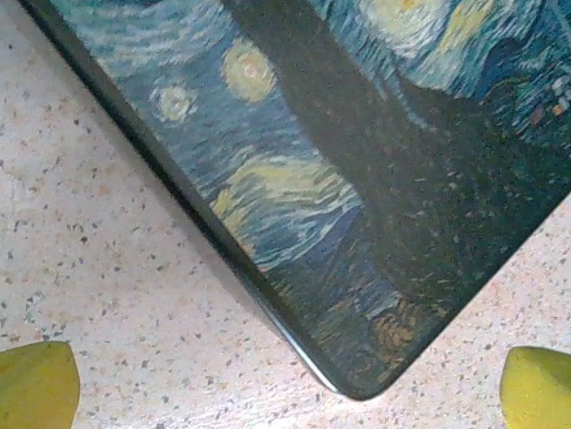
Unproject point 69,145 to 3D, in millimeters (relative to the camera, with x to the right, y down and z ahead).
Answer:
(-83, -27, 191)

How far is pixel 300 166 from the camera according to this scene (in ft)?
0.443

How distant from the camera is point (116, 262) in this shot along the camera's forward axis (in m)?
0.202

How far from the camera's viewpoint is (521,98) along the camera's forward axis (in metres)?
0.163

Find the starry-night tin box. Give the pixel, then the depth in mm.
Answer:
[384, 71], 143 mm

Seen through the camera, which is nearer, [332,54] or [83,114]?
[332,54]

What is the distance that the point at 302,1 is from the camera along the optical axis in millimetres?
132

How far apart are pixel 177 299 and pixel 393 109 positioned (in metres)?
0.122

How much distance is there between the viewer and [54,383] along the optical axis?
87mm

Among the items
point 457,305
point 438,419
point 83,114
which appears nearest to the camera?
point 457,305

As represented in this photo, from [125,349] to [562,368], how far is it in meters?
0.169

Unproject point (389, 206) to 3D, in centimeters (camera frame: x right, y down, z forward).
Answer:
(3.0, -0.3, 14.7)

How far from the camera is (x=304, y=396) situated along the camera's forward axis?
0.239 meters

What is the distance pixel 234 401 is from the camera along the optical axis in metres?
0.226

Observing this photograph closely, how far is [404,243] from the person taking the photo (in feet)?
0.492

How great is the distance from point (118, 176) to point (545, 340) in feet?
0.835

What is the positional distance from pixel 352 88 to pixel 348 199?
3.1 centimetres

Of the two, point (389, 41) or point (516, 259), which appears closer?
point (389, 41)
